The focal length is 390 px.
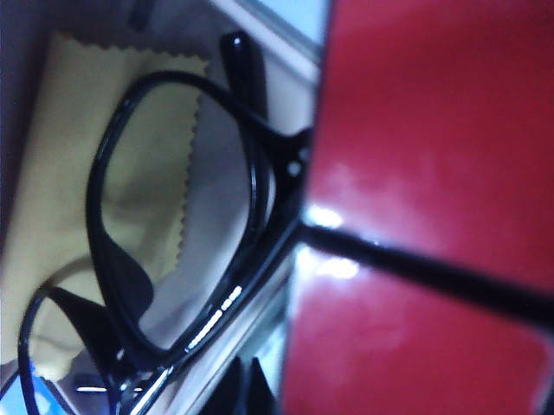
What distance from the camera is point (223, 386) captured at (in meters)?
0.084

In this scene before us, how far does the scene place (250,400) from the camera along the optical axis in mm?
82
